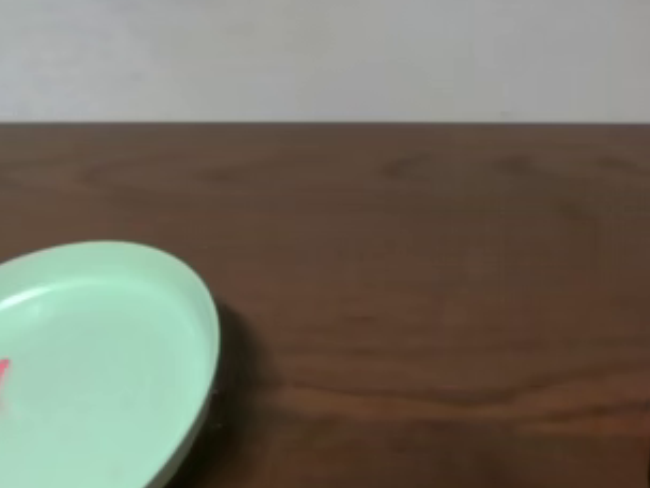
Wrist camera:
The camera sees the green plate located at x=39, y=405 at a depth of 0.309 metres.
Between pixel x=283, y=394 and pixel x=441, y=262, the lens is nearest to pixel x=283, y=394.
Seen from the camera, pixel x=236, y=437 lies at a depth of 0.317 metres.
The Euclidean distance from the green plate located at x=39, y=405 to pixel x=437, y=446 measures 0.179 metres.
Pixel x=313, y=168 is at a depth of 0.540 metres.
